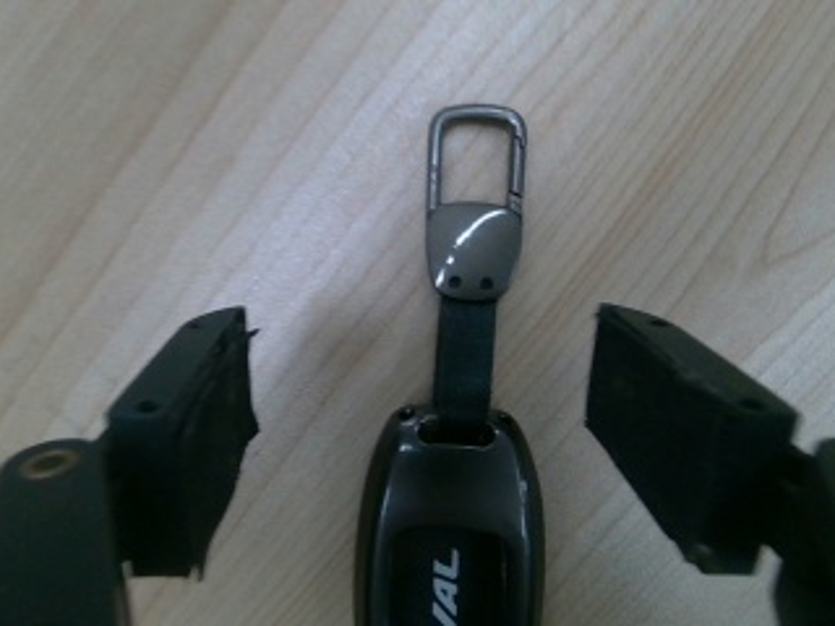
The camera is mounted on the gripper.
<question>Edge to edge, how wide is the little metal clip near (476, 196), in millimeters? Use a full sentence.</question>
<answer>The width across the little metal clip near (476, 196) works out to 21 millimeters.</answer>
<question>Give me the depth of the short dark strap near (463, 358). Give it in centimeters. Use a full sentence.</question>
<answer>Looking through the camera, the short dark strap near (463, 358) is about 12 centimeters away.</answer>
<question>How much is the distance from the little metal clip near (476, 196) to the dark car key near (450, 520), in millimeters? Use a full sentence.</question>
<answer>The distance of the little metal clip near (476, 196) from the dark car key near (450, 520) is about 72 millimeters.</answer>
